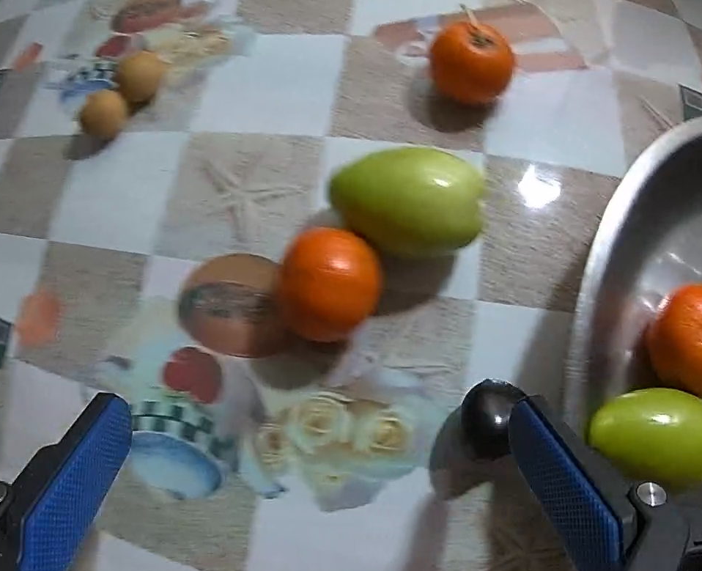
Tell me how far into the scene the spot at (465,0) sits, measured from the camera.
0.197 m

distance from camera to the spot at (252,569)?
0.145 m

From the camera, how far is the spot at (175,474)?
0.156 m

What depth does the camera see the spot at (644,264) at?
0.155 m

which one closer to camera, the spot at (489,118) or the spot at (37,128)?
The spot at (489,118)

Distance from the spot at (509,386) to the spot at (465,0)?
0.191 m

